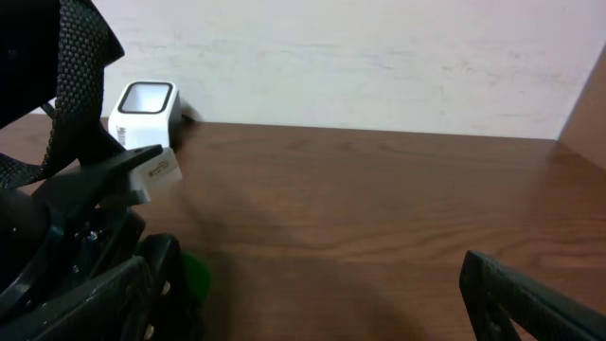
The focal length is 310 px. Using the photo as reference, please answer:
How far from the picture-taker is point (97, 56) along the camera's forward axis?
0.381 ft

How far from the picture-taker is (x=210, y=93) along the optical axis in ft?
1.870

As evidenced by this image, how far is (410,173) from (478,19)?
290 mm

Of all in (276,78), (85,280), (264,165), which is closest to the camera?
(85,280)

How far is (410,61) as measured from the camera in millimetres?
542

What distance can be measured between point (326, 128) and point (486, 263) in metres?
0.534

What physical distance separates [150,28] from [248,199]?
0.353 m

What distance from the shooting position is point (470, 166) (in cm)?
50.6

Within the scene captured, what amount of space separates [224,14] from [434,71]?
377 mm

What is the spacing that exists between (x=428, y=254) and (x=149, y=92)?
1.531 feet

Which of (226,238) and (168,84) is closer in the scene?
(226,238)

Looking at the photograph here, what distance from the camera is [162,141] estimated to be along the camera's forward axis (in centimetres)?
45.9

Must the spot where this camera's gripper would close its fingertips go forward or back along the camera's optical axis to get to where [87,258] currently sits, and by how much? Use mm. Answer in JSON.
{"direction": "forward", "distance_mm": 40}

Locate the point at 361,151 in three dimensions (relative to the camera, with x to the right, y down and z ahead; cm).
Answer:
(10.5, -3.1, 53.2)

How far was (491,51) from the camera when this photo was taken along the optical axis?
534mm

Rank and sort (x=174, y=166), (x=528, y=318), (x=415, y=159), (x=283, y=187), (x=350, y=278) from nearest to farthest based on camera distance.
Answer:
(x=528, y=318) < (x=174, y=166) < (x=350, y=278) < (x=283, y=187) < (x=415, y=159)

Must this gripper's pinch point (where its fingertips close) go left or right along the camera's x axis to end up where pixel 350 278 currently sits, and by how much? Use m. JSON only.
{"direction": "right", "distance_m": 0.050}

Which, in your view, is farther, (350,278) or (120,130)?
(120,130)

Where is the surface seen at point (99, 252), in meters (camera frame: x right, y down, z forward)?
(-0.089, 0.037, 0.136)

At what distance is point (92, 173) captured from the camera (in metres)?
0.169

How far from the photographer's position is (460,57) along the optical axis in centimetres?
53.9

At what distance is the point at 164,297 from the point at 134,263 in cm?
8.9

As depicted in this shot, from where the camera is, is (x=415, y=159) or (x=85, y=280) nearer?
(x=85, y=280)

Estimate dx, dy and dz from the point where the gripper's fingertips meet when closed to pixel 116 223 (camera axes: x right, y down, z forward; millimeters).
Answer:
(-87, -9, 50)

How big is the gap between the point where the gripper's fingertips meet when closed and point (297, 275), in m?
0.217

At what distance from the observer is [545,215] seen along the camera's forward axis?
1.318ft

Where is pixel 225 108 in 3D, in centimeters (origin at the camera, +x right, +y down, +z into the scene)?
(-14.2, -11.6, 58.5)
